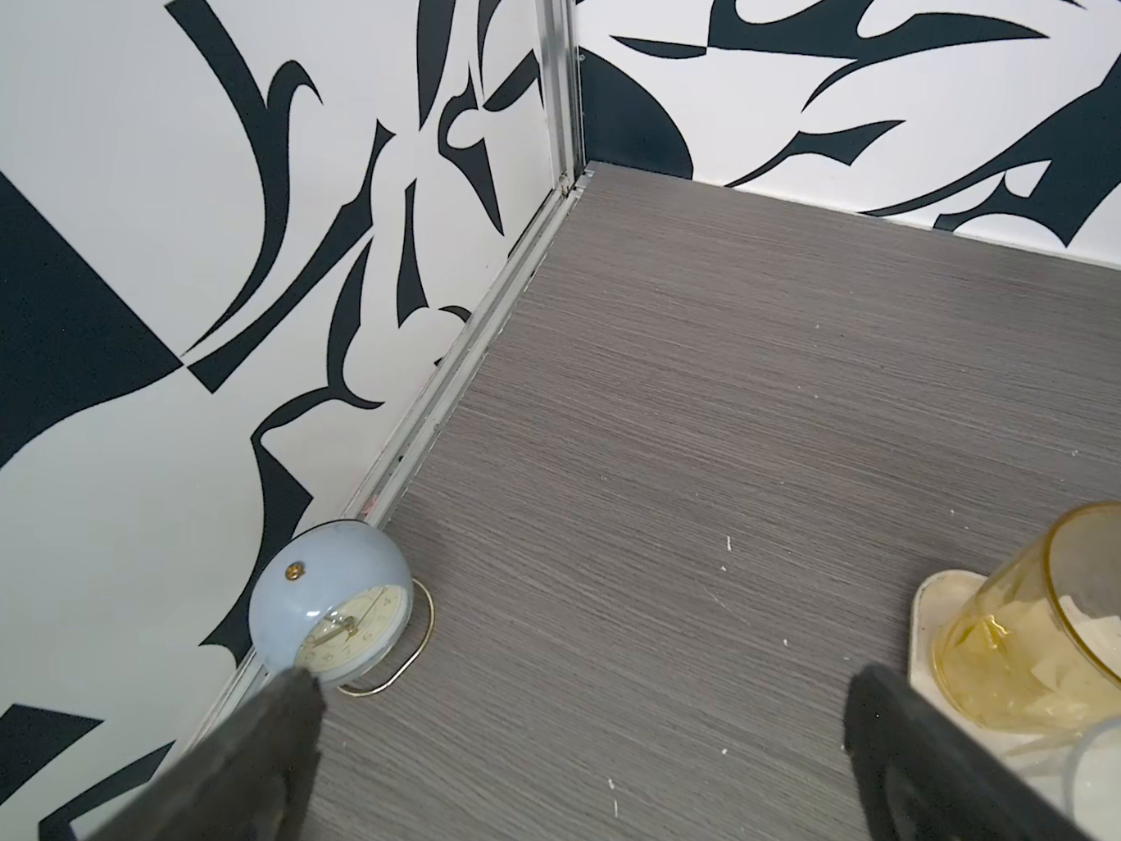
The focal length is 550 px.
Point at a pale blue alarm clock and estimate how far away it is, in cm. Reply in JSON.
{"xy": [332, 591], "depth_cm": 29.6}
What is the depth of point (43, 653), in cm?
28.0
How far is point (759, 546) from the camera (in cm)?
38.2
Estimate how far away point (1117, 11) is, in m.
0.40
